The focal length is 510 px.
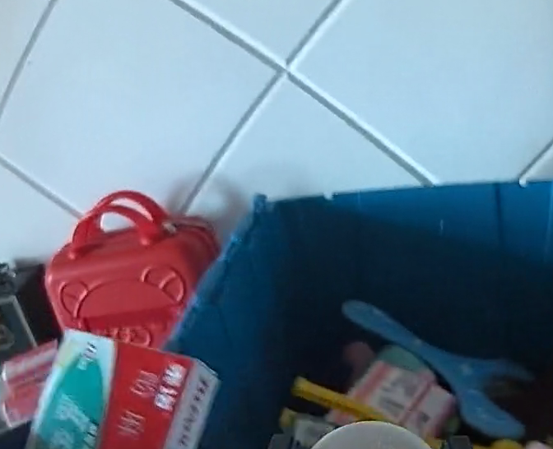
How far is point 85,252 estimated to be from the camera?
77.5cm

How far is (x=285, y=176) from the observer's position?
819mm

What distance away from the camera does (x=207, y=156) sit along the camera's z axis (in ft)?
2.709

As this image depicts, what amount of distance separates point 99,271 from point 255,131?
325 millimetres

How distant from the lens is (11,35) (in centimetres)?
72.9

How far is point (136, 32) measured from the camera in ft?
2.505

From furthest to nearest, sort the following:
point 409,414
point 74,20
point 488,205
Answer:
point 74,20, point 488,205, point 409,414

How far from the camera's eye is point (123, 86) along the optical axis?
799 millimetres

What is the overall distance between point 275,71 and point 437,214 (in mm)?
351

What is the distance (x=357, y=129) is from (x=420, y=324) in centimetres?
32.6

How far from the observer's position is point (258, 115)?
78.9 cm

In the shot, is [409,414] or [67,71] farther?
[67,71]

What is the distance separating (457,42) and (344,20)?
0.568 ft

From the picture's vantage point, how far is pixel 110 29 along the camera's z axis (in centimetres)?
76.6

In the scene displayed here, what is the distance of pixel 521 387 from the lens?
0.463 m

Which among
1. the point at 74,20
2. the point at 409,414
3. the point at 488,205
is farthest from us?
the point at 74,20

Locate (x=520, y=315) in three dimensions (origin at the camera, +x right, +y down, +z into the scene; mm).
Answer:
(306, 110, 576)

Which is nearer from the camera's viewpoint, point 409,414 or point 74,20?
point 409,414

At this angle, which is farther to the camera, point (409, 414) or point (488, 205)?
point (488, 205)

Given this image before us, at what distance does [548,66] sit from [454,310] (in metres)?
0.424

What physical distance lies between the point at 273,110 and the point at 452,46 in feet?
0.952

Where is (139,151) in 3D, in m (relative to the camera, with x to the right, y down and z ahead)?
(-0.235, -0.128, 0.837)

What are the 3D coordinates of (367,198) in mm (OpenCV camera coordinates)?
(106, -31, 592)
